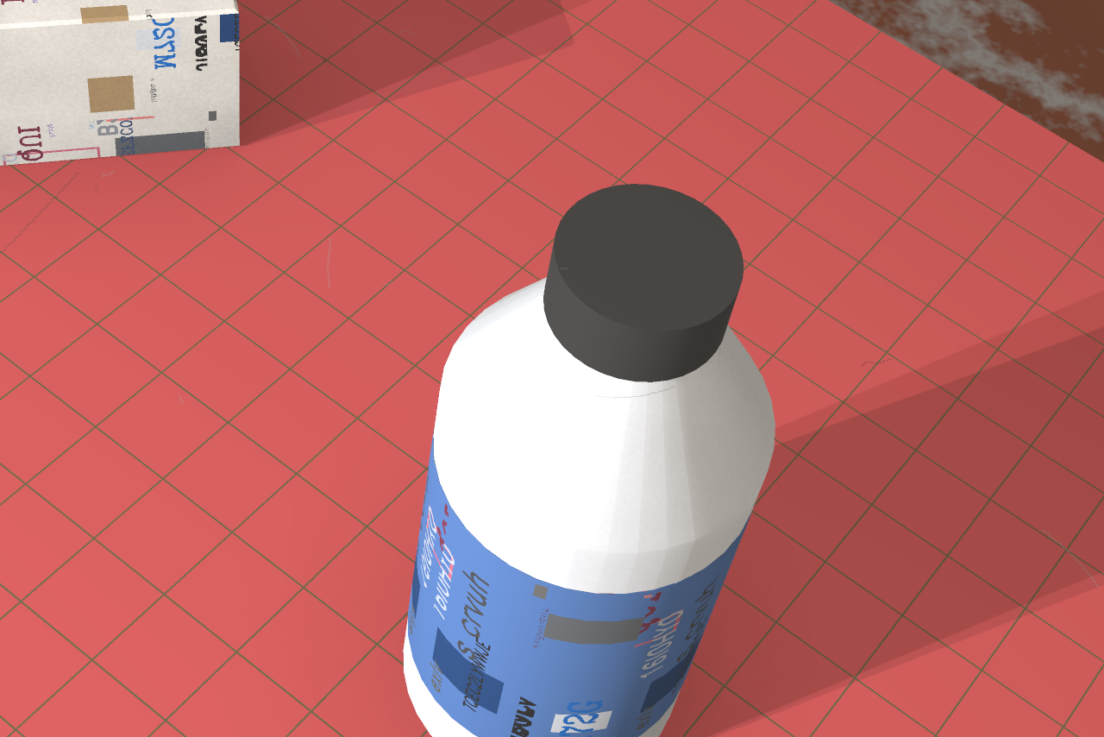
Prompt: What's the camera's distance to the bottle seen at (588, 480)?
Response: 0.299 meters

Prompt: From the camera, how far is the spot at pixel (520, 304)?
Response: 0.311 meters

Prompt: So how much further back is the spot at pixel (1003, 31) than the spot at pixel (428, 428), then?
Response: 1.341 meters

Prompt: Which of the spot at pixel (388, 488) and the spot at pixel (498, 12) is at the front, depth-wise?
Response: The spot at pixel (388, 488)

